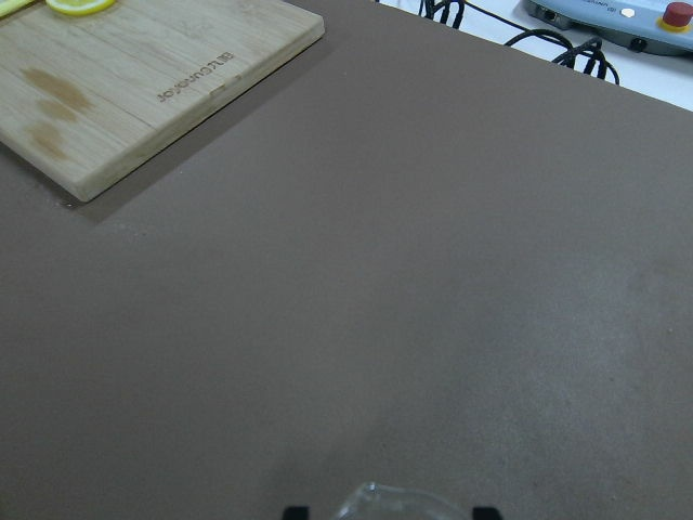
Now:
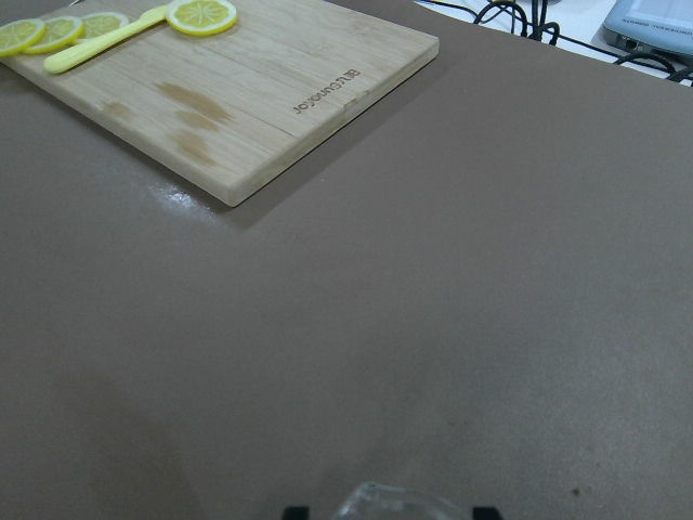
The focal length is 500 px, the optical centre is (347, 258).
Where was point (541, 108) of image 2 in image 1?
[418, 93]
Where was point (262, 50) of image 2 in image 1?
[139, 31]
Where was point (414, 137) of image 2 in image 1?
[283, 124]
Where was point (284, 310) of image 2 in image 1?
[118, 310]
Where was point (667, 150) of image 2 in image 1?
[532, 137]
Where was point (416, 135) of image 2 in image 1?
[286, 123]
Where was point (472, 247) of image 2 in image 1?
[318, 242]
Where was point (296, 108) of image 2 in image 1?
[160, 96]
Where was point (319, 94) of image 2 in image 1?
[187, 80]
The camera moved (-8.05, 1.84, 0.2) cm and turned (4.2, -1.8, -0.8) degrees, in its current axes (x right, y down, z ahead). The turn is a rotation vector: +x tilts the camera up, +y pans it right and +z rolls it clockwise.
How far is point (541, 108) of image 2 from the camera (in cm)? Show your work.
Match in image 1: (418, 93)
Lens distortion: small
With the camera's turn undone = (418, 93) rotated by (-4.2, 1.8, 0.8) degrees = (434, 133)
Disparity in x = 434 - 541 = -107 px
Pixels from centre = 434 - 347 = 87 px
Depth = (focal length × move right - pixels from centre × move ahead) / disparity = (500 × (-8.05) - 87 × 0.2) / (-107) = (-4025 - 17.4) / (-107) = -4042.4 / (-107) = 37.8 cm
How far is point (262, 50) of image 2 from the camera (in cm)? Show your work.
Match in image 1: (139, 31)
Lens distortion: small
With the camera's turn undone = (139, 31) rotated by (-4.2, 1.8, 0.8) degrees = (166, 74)
Disparity in x = 166 - 262 = -96 px
Pixels from centre = 166 - 347 = -181 px
Depth = (focal length × move right - pixels from centre × move ahead) / disparity = (500 × (-8.05) - (-181) × 0.2) / (-96) = (-4025 - (-36.2)) / (-96) = -3988.8 / (-96) = 41.6 cm
